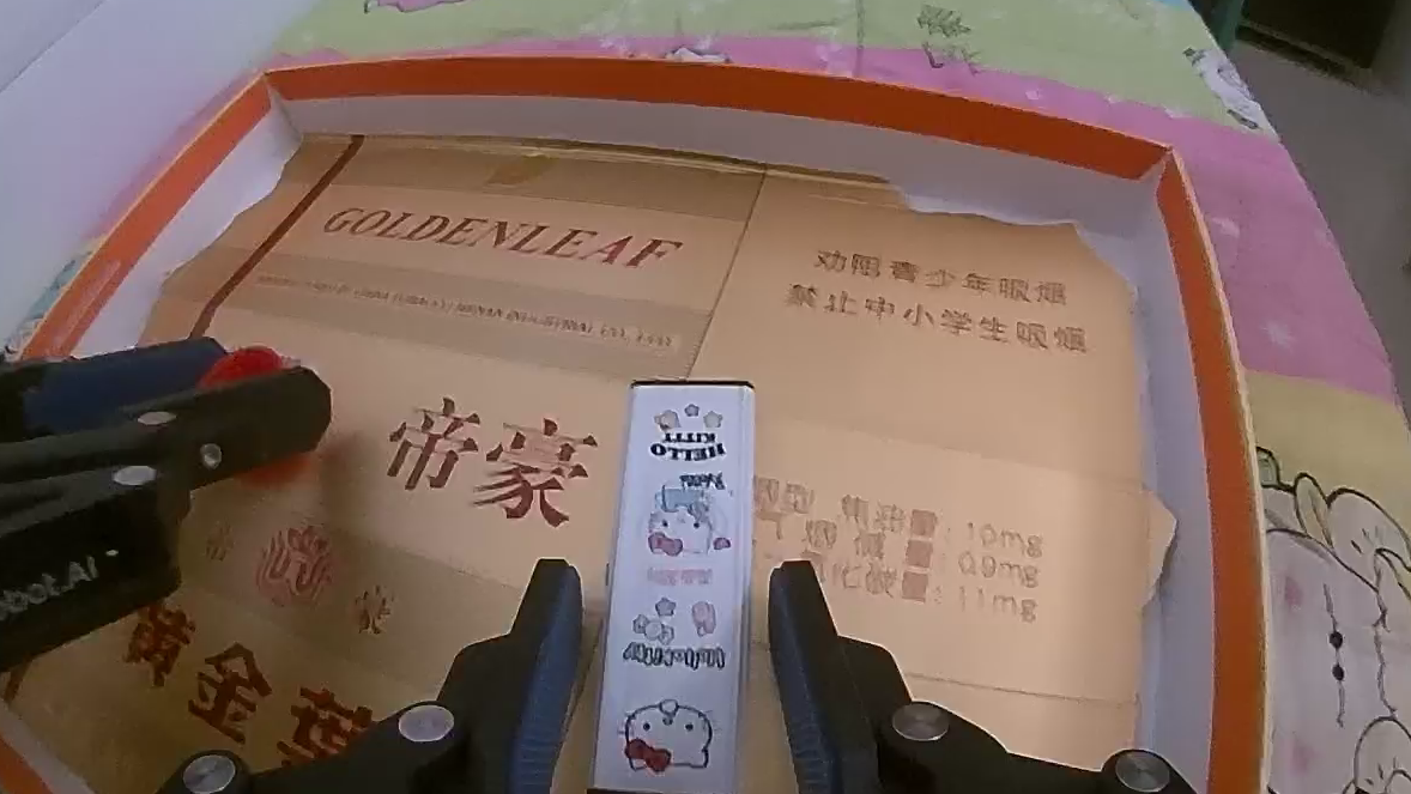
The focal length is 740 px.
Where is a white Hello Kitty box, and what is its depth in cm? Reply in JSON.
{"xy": [683, 534], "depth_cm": 12.6}
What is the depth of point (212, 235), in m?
0.213
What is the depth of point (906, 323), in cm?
16.6
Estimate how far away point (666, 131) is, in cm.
20.5
